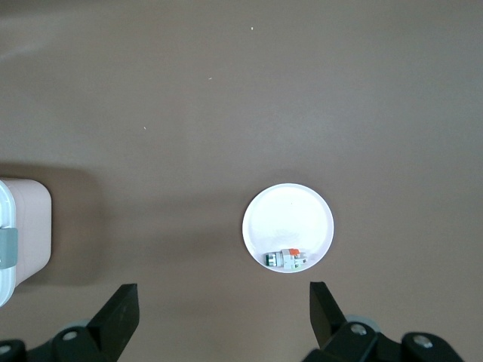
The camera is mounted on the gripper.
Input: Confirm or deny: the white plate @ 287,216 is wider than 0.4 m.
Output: No
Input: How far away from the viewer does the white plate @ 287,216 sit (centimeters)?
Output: 60.3 cm
